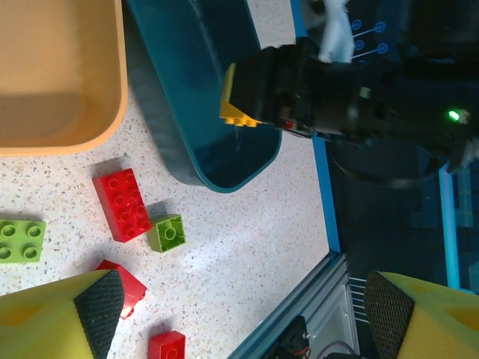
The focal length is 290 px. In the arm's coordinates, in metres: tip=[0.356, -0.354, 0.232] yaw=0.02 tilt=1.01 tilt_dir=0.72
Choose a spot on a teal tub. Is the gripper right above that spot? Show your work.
Teal tub: at (187, 112)
Spot straight below the gripper: (42, 239)
Error right in the image ≈ 0.141 m
Error up in the image ≈ 0.138 m
Image right, in the arm's axes = (cos(yaw), sin(yaw)) = (cos(0.02), sin(0.02)) = (1.000, 0.020)
Image up, in the arm's axes = (-sin(yaw), cos(yaw)) = (-0.020, 1.000)
Move = error right × image right + error up × image up = 0.141 × (1.000, 0.020) + 0.138 × (-0.020, 1.000) = (0.138, 0.141) m
Goal = tip + move = (0.356, -0.354) + (0.138, 0.141) = (0.494, -0.213) m
Length of the move = √(0.138² + 0.141²) = 0.197 m
Lined up (within 0.02 m)? 0.197 ≥ 0.02, so no
